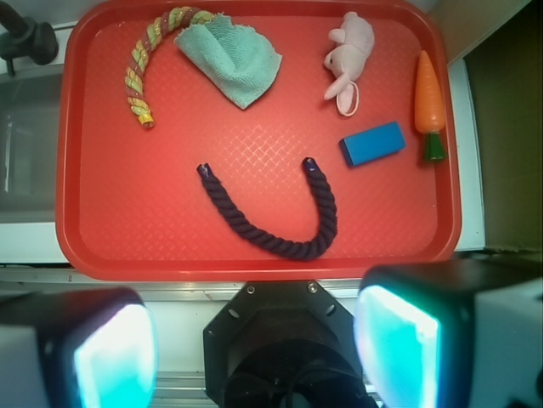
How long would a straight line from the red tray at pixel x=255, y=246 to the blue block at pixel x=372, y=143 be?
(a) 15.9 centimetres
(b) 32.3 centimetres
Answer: a
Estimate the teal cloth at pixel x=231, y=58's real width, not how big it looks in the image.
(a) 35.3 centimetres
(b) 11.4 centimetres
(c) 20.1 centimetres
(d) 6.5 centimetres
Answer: d
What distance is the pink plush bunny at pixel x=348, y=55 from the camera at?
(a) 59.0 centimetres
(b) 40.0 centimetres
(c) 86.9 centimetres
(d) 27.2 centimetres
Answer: d
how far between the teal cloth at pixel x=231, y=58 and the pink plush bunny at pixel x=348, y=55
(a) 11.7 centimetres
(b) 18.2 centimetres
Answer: a
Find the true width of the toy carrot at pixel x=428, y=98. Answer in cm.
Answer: 2.9 centimetres
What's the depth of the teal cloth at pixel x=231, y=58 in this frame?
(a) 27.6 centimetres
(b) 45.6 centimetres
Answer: a
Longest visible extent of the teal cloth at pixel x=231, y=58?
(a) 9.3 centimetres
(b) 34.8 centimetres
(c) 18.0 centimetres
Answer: a
